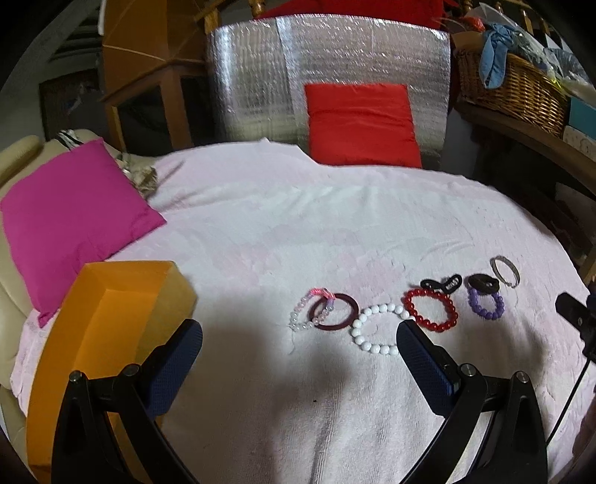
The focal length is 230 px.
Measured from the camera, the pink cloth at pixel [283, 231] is 36cm away.
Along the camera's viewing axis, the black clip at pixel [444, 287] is 24cm out.
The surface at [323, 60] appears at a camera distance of 64cm.
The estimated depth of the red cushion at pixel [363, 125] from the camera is 67cm.
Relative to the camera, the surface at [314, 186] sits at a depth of 49cm.
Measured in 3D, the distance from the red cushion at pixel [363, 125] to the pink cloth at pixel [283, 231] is 57cm.
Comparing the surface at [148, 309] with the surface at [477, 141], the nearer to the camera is the surface at [148, 309].
